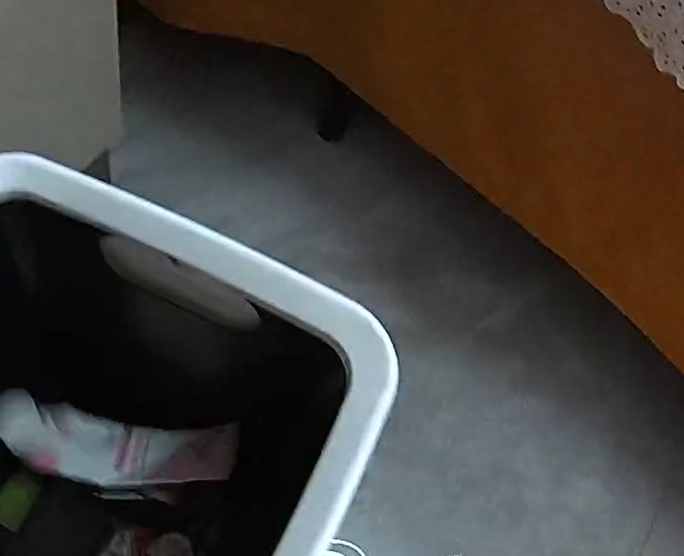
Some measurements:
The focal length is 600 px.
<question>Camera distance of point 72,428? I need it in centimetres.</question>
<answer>36.2</answer>
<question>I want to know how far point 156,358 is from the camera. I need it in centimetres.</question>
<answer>33.0</answer>
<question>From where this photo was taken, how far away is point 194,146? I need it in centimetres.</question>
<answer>64.4</answer>
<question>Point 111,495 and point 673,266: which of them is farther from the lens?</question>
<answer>point 673,266</answer>
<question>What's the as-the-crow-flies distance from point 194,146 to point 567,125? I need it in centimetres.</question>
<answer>39.6</answer>
